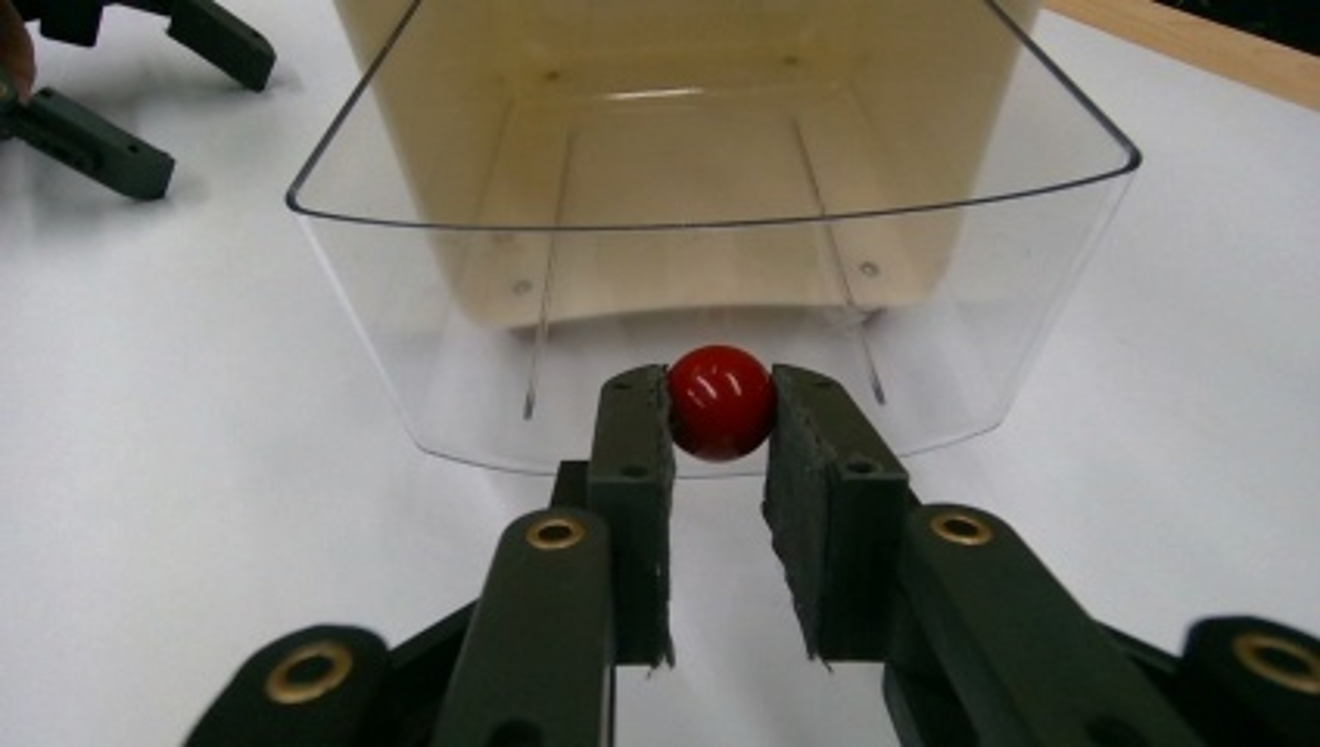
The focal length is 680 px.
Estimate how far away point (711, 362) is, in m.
0.099
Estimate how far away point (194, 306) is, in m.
0.213
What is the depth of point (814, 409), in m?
0.088
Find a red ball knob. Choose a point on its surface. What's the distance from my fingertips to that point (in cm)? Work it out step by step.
Where the fingertips would meet: pixel (712, 412), depth ~ 11.2 cm
Red ball knob: pixel (720, 403), depth ~ 9.6 cm
Forward = object depth - fingertip depth = 9.6 - 11.2 = -1.6 cm
Right of the fingertips ~ 0.0 cm
Down from the fingertips ~ -0.2 cm
Total distance = sqrt(forward**2 + right**2 + down**2) = sqrt((-1.6)**2 + 0.0**2 + (-0.2)**2) = 1.6 cm
